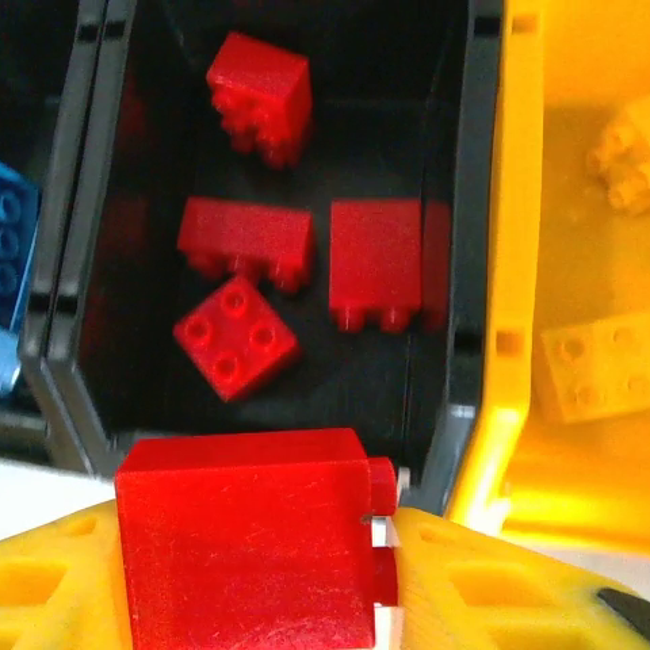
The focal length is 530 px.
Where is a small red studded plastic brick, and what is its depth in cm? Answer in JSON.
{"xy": [233, 337], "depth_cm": 18.2}
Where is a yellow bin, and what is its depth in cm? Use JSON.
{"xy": [597, 477], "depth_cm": 15.7}
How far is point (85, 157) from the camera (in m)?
0.161
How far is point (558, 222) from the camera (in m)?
0.208
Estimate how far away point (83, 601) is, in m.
0.061
